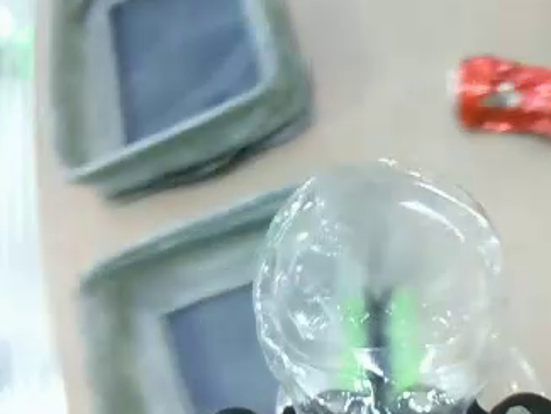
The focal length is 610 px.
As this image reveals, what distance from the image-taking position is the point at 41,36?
28.21 inches

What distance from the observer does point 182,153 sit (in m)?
0.523

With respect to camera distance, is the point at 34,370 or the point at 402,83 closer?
the point at 402,83

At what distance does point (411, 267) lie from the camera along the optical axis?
103 millimetres

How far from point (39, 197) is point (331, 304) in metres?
0.587

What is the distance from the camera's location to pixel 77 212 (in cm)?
60.1

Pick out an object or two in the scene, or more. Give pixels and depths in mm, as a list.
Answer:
- cup [377,280]: 103 mm

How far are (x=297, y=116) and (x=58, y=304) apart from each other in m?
0.291

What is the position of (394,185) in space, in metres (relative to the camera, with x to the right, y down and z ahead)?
(0.022, -0.004, 0.113)

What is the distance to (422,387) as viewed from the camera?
0.304 ft

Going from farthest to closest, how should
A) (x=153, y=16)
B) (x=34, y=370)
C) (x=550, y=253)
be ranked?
1. (x=34, y=370)
2. (x=153, y=16)
3. (x=550, y=253)

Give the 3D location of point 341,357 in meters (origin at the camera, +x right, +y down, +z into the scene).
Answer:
(0.010, 0.024, 0.097)

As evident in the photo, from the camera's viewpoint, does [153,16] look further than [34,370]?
No

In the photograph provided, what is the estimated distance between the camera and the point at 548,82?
0.420 m

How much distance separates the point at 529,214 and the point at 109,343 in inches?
13.47

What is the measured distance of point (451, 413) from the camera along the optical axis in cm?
9.1

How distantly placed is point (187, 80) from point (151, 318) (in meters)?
0.228

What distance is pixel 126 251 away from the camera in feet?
1.549
